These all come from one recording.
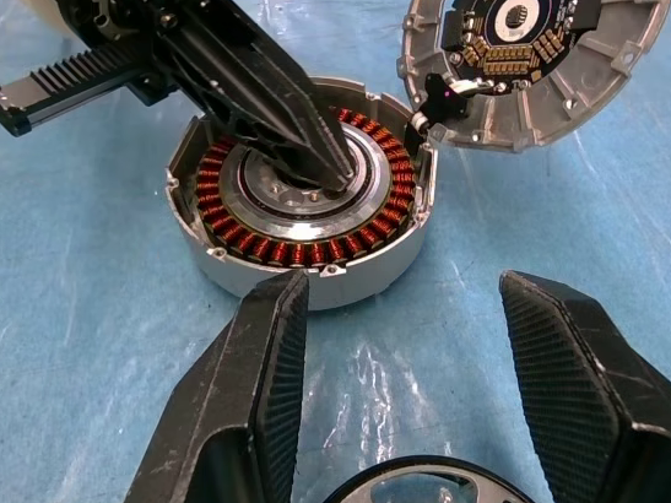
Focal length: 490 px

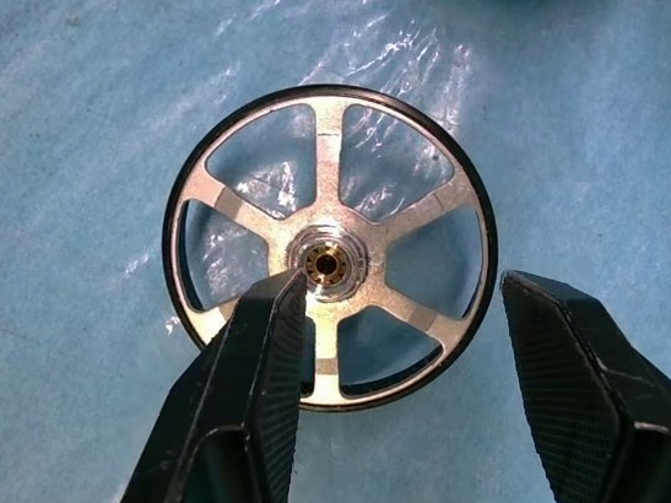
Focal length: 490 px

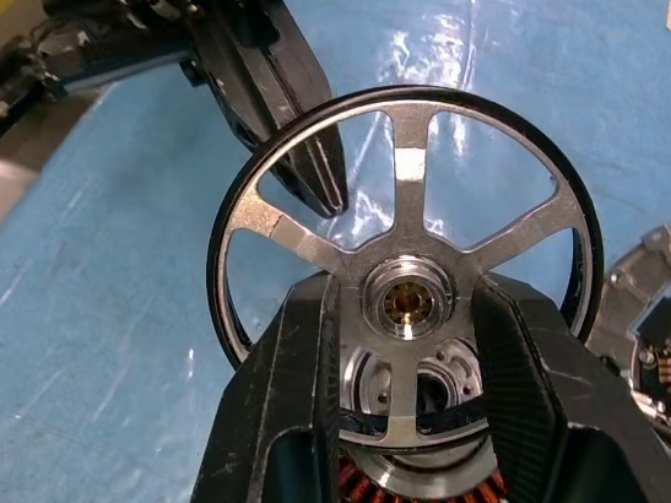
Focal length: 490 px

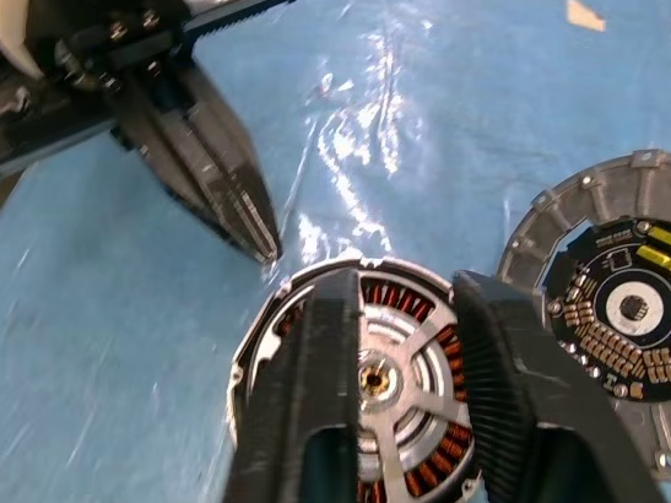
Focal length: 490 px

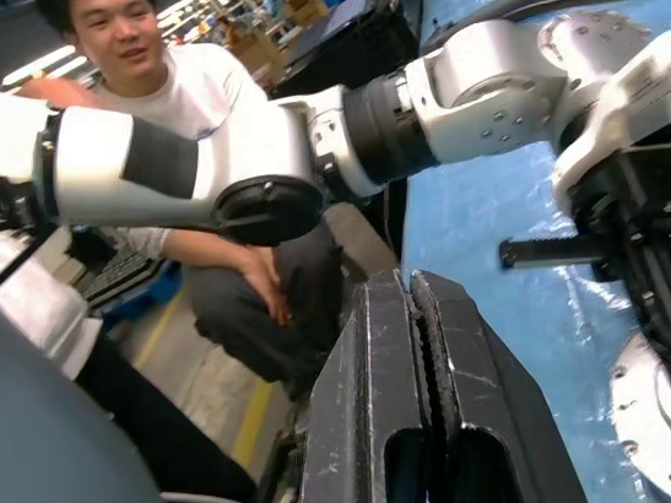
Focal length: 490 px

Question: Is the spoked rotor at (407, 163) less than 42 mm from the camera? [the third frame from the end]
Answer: No.

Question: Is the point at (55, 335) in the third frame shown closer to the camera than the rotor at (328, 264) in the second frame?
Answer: No.

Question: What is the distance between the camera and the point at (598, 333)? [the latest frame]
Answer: ~273 mm.

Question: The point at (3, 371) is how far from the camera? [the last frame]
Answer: ~241 mm.

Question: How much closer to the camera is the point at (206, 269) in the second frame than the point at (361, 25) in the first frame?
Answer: 136 mm.

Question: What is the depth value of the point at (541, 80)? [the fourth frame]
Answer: ~282 mm.

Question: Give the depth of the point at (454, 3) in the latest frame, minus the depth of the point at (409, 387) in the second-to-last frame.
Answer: 805 mm.

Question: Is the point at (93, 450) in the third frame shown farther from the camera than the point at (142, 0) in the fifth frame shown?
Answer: No.

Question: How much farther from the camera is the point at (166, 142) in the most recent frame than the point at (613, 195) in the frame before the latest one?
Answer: 129 mm.

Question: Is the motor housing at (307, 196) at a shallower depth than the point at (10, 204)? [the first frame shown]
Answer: Yes.

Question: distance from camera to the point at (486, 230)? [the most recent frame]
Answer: ~396 mm.

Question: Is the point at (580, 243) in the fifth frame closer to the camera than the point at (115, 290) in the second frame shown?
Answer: No.

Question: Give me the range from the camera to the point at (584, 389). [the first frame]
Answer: ~68 mm.

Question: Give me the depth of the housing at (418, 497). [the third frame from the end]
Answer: ~142 mm.

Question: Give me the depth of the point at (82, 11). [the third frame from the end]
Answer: ~152 mm.

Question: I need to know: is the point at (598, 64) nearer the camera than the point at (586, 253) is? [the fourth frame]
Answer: No.

